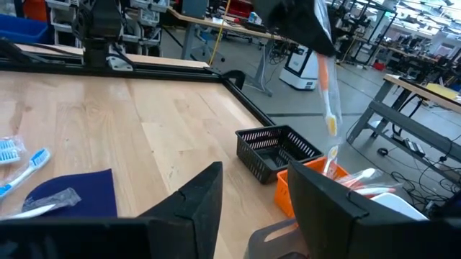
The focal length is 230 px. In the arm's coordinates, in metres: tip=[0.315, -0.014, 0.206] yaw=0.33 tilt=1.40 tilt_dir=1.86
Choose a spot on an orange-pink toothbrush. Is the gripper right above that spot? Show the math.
Orange-pink toothbrush: at (325, 82)
Where the gripper would land: below the picture
Error right in the picture: about 0.118 m
Error up in the picture: about 0.211 m
Picture right, in the arm's axes = (cos(yaw), sin(yaw)) = (cos(0.33), sin(0.33)) = (0.946, 0.324)
Picture up, in the arm's axes = (-sin(yaw), cos(yaw)) = (-0.324, 0.946)
Move = error right * picture right + error up * picture up = 0.118 * (0.946, 0.324) + 0.211 * (-0.324, 0.946) = (0.043, 0.238) m
Target = tip + move = (0.315, -0.014) + (0.043, 0.238) = (0.358, 0.224) m
Distance to move = sqrt(0.043^2 + 0.238^2) = 0.242 m
Lined up (within 0.02 m)? 0.242 >= 0.02, so no
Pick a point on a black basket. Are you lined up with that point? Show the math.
Black basket: at (277, 150)
Where the gripper would land: below the picture
Error right in the picture: about 0.147 m
Error up in the picture: about 0.346 m
Picture right, in the arm's axes = (cos(yaw), sin(yaw)) = (cos(0.33), sin(0.33)) = (0.946, 0.324)
Picture up, in the arm's axes = (-sin(yaw), cos(yaw)) = (-0.324, 0.946)
Move = error right * picture right + error up * picture up = 0.147 * (0.946, 0.324) + 0.346 * (-0.324, 0.946) = (0.027, 0.375) m
Target = tip + move = (0.315, -0.014) + (0.027, 0.375) = (0.342, 0.361) m
Distance to move = sqrt(0.027^2 + 0.375^2) = 0.376 m
Lined up (within 0.02 m)? 0.376 >= 0.02, so no
